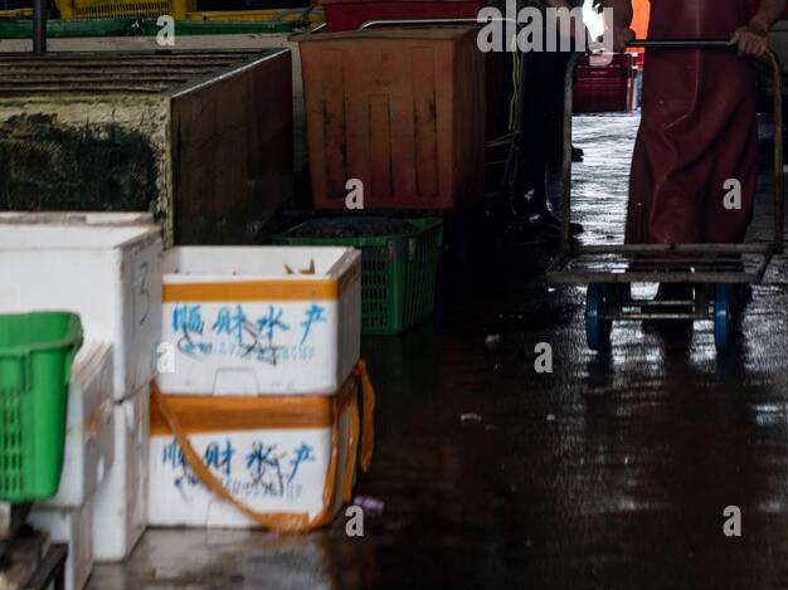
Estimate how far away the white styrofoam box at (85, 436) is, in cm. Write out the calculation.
Opposite edges: (101, 343), (74, 509)
Physical span ≈ 38.3 cm
Span in the image = √((101 − 74)² + (509 − 343)²) = 168 px
Focal length ≈ 2080 px
Distance = focal length × physical span ÷ span in the image = 2080 × 38.3 ÷ 168 = 474.2 cm
